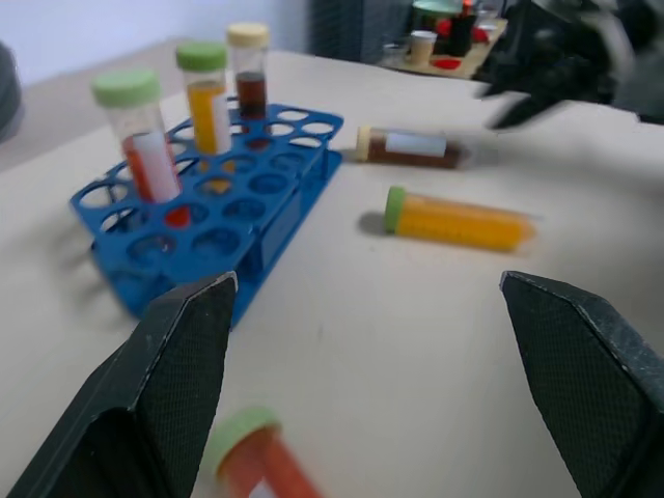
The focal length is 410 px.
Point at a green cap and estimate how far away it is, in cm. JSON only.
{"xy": [118, 88], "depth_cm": 21.8}
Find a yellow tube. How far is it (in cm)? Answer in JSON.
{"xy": [420, 217], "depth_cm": 30.4}
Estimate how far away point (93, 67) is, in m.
0.607
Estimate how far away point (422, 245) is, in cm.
30.8
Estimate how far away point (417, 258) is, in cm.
29.6
